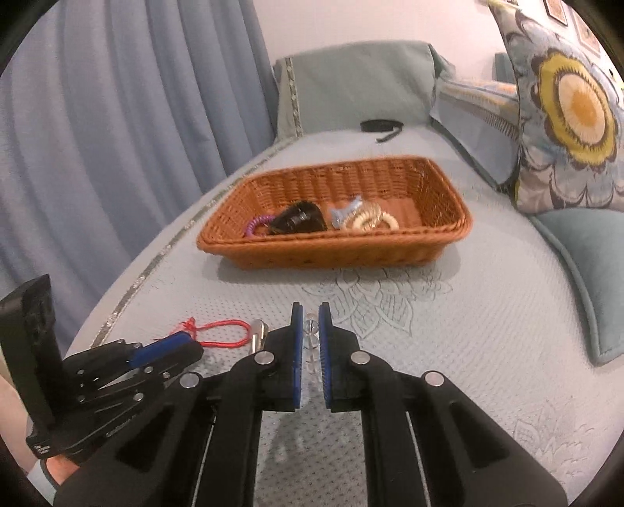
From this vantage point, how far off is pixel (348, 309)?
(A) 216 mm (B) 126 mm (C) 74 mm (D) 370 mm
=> (A)
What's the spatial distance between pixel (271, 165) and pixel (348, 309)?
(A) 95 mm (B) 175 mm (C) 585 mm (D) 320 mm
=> (C)
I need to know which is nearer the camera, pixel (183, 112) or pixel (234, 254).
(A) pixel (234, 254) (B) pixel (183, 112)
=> (A)
